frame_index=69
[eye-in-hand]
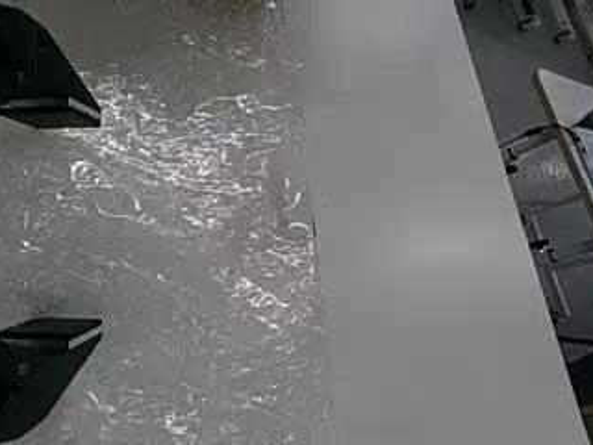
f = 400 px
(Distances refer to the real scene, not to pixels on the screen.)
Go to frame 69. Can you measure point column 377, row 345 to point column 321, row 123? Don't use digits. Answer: sixteen centimetres
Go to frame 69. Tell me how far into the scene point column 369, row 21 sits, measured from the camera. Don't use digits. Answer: thirty-eight centimetres
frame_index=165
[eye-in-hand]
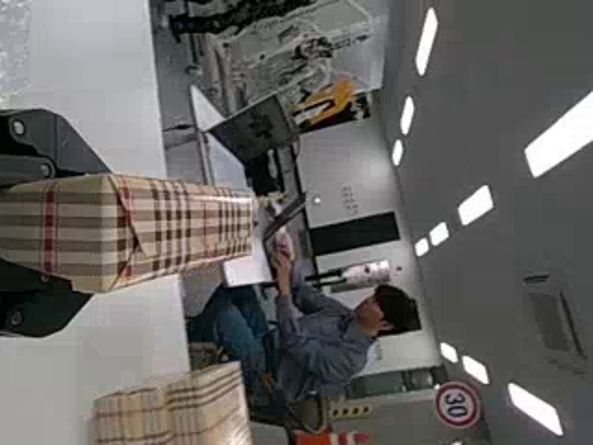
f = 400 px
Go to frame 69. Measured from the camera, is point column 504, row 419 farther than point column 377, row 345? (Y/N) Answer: Y
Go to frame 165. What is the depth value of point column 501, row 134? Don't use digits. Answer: three hundred eighty-seven centimetres
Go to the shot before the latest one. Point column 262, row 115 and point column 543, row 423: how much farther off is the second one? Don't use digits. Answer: seven centimetres
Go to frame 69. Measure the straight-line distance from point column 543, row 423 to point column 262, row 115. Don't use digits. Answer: thirty-one centimetres
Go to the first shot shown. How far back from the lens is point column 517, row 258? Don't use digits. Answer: thirty-seven centimetres
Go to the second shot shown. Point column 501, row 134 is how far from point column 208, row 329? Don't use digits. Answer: three hundred forty-three centimetres
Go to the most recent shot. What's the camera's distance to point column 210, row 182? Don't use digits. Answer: one hundred nine centimetres
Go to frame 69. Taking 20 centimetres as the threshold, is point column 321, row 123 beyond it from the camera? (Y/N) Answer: Y
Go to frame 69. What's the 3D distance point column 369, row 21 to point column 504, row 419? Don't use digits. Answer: thirty-five centimetres
